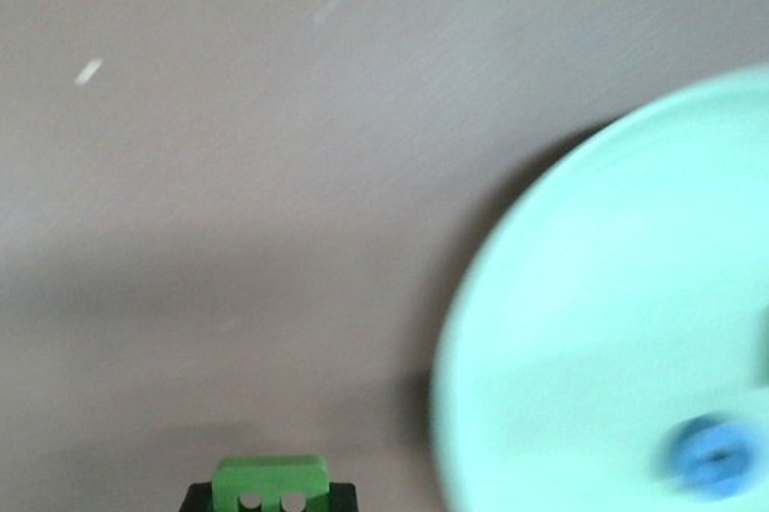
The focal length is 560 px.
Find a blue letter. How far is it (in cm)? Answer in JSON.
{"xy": [711, 459], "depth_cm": 20.6}
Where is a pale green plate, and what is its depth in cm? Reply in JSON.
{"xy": [595, 321], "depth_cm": 20.1}
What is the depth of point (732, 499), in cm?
21.6
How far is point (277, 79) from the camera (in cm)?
18.8
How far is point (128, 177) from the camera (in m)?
0.194
